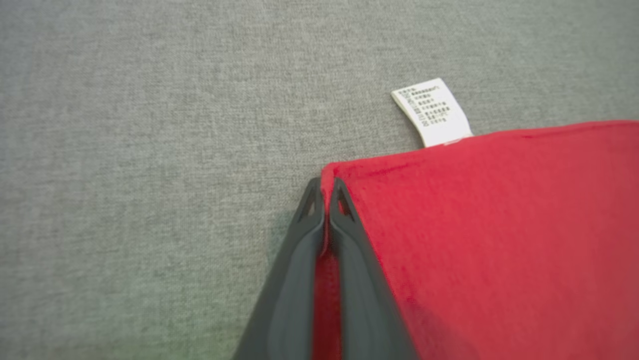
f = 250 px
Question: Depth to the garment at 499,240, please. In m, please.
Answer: 0.093 metres

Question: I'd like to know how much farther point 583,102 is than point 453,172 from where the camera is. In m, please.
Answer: 0.021 metres

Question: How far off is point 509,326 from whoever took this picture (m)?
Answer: 0.084 metres

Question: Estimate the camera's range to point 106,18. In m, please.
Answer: 0.107 metres

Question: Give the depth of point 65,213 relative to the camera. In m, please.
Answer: 0.082 metres

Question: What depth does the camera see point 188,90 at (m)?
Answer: 0.099 metres

